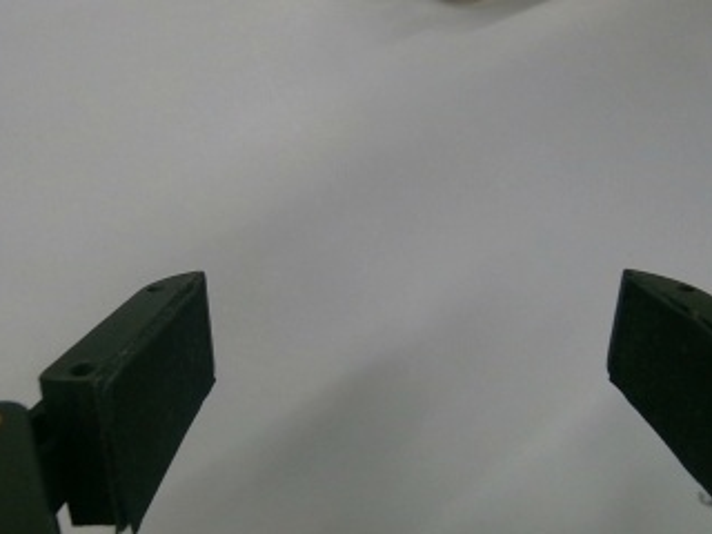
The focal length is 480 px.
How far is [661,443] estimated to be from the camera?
134mm

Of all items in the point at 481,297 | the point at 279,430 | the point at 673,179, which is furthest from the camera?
the point at 673,179

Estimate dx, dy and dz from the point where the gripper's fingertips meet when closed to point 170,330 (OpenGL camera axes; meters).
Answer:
(-0.041, -0.003, 0.034)

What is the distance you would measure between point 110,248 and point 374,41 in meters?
0.159

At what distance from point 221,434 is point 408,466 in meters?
0.054

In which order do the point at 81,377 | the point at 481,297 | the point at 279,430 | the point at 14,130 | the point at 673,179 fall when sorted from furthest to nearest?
the point at 14,130 > the point at 673,179 > the point at 481,297 > the point at 279,430 > the point at 81,377

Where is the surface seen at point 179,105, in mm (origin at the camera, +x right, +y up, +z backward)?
(-80, 73, -219)

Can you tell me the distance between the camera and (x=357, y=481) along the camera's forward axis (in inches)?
5.20

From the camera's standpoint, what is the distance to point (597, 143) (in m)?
0.198

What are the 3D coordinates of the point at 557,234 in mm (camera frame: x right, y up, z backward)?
(73, 12, -174)

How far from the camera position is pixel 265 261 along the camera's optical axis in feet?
0.565

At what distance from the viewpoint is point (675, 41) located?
0.767 ft

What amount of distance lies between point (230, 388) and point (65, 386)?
88mm

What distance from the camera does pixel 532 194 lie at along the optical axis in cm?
18.5

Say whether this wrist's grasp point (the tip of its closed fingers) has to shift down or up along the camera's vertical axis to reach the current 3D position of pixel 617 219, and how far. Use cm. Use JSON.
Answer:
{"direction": "up", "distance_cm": 2.5}

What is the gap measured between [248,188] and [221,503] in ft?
0.372

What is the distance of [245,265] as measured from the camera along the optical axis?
0.171 metres

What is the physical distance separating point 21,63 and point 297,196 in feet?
0.561

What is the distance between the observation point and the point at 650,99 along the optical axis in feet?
0.696

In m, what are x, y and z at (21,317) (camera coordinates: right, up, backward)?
(-0.114, -0.017, -0.163)

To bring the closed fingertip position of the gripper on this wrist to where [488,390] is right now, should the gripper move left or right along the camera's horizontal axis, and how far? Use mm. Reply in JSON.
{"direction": "right", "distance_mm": 30}

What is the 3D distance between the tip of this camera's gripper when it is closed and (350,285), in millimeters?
54

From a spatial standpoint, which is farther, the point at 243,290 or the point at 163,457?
the point at 243,290

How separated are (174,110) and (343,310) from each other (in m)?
0.129

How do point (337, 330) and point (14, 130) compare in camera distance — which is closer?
point (337, 330)

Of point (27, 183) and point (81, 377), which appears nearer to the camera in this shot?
point (81, 377)

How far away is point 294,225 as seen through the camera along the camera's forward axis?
0.180 metres
